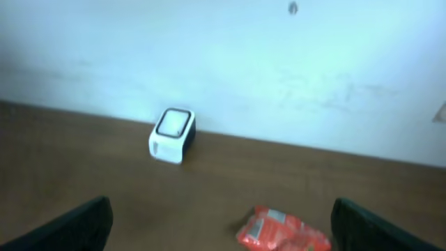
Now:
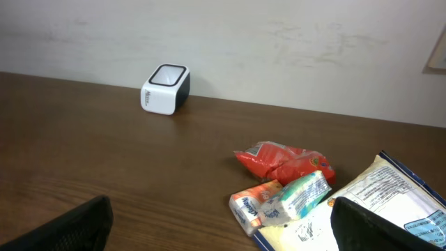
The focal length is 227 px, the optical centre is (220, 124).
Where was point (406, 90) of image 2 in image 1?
[414, 136]
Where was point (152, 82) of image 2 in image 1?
[159, 132]
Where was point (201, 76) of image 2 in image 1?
[207, 114]
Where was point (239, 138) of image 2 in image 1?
[244, 194]
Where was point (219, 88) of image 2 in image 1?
[225, 125]
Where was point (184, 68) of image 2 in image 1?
[189, 113]
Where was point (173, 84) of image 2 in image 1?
[179, 134]
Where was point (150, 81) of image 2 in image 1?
[157, 131]
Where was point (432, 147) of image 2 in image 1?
[435, 200]
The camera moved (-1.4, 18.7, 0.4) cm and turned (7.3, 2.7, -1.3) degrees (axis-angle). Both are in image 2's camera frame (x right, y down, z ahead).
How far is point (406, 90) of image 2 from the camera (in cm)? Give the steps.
Same point in image 1: (414, 136)
Lens distortion: small
Without the rotation = (414, 136) rotated by (-7.3, -2.7, 1.3) degrees = (398, 169)
Disparity in y = 169 - 90 = 79 px
Pixels from centre = 169 - 124 = 45 px
Depth = (focal length * move down - pixels from centre * move ahead) / disparity = (227 * 18.7 - 45 * 0.4) / 79 = (4244.9 - 18) / 79 = 4226.9 / 79 = 53.5 cm
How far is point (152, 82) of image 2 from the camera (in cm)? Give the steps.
Same point in image 1: (159, 132)
Lens distortion: small
Without the rotation = (159, 132) rotated by (-7.3, -2.7, 1.3) degrees = (146, 160)
Disparity in y = 160 - 82 = 78 px
Pixels from centre = 160 - 124 = 36 px
Depth = (focal length * move down - pixels from centre * move ahead) / disparity = (227 * 18.7 - 36 * 0.4) / 78 = (4244.9 - 14.4) / 78 = 4230.5 / 78 = 54.2 cm
